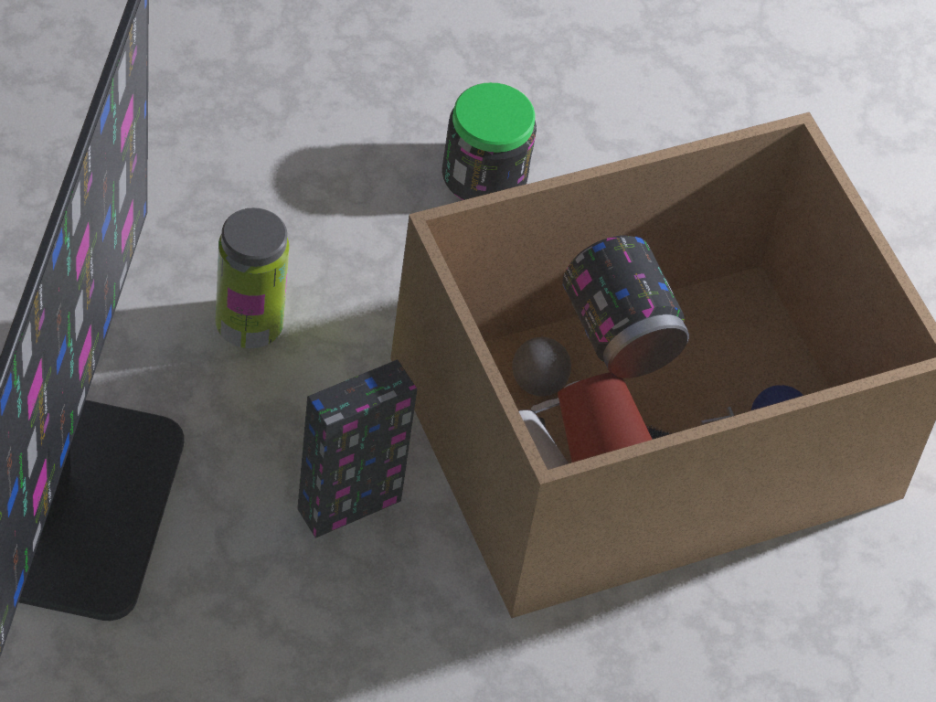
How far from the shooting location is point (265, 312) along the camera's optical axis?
2.59 meters

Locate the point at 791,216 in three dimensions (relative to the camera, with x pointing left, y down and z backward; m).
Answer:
(-0.308, -0.128, -2.654)

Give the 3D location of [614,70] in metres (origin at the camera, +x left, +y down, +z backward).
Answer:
(-0.152, -0.290, -2.887)

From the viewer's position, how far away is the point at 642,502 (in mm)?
2409

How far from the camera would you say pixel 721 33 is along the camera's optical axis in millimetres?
2932

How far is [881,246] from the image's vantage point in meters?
2.50

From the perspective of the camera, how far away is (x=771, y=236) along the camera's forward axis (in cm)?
270.8

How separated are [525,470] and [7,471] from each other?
0.44 m

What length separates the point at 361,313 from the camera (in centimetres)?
267.2

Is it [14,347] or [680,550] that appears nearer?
[14,347]

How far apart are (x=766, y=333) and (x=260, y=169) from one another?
52.4cm

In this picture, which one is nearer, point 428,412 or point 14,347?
point 14,347

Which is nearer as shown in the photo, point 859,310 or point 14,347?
point 14,347

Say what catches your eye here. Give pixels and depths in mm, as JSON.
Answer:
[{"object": "box", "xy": [356, 448], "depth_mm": 2430}]

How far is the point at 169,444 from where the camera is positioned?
100.44 inches

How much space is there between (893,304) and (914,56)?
20.69 inches

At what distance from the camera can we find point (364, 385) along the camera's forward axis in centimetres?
240.1

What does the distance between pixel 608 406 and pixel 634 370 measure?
0.04 m
